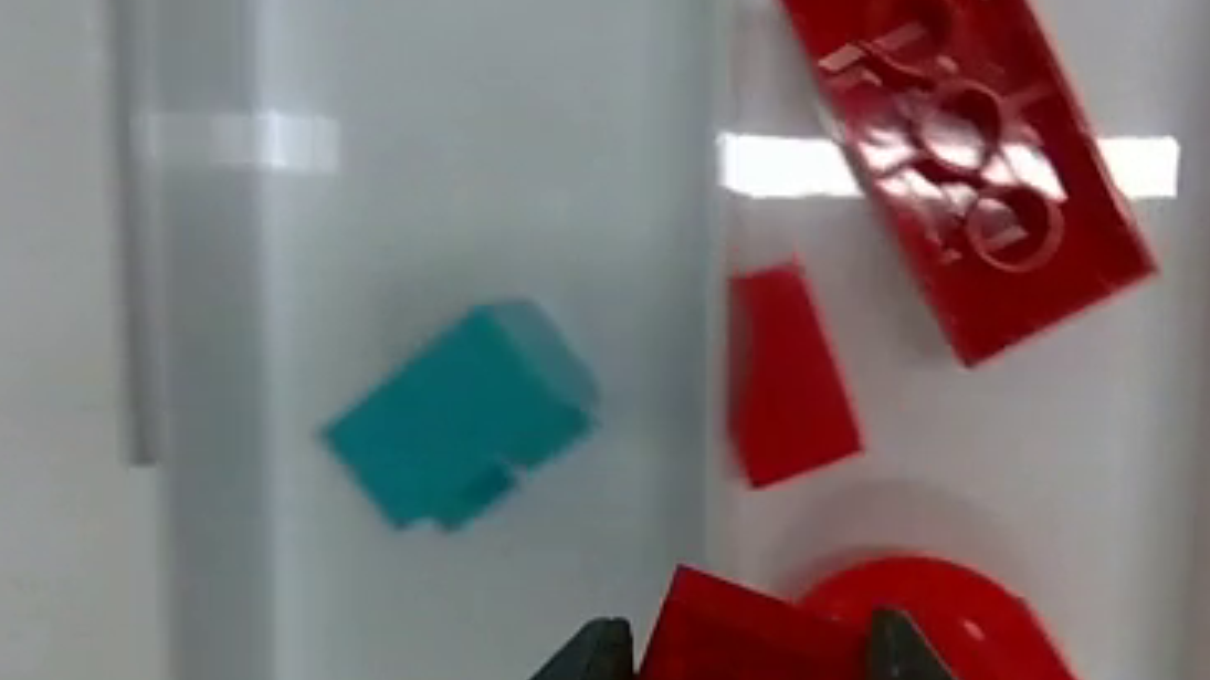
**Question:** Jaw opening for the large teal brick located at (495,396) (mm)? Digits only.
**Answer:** 24

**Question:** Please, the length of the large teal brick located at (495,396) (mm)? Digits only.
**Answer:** 38

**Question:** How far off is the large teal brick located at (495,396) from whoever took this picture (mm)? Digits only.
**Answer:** 190

